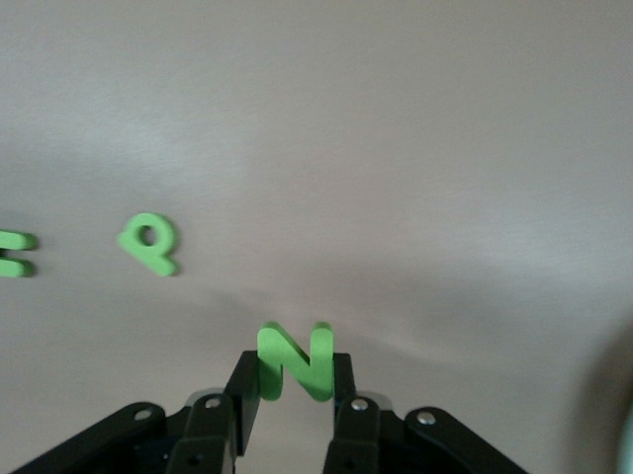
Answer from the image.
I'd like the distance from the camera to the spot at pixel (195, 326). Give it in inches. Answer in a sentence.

In this image, the depth of the spot at pixel (195, 326) is roughly 8.0 in.

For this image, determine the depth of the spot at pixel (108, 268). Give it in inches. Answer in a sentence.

From where the picture was taken, the spot at pixel (108, 268) is about 7.9 in away.

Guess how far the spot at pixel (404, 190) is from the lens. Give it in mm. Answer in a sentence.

The spot at pixel (404, 190) sits 200 mm from the camera.

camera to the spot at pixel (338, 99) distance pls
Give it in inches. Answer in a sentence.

Relative to the camera, the spot at pixel (338, 99) sits at a depth of 7.7 in.

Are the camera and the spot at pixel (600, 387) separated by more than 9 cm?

Yep

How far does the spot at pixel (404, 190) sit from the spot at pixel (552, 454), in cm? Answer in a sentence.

The 3D distance between the spot at pixel (552, 454) and the spot at pixel (404, 190) comes to 17.0 cm.

